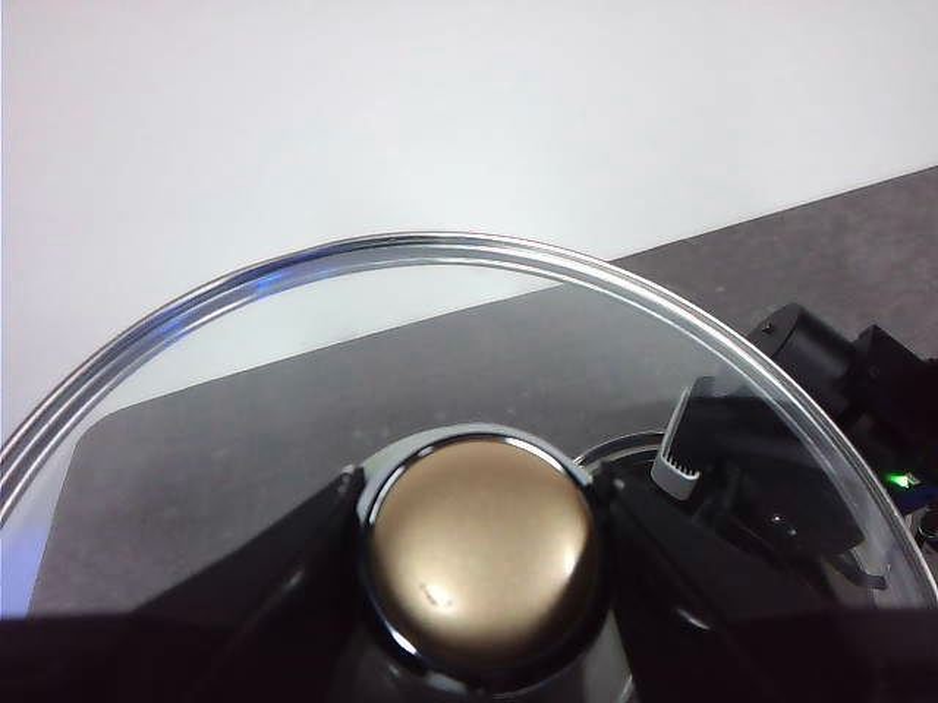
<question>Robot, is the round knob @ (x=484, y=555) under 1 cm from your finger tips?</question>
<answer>No.</answer>
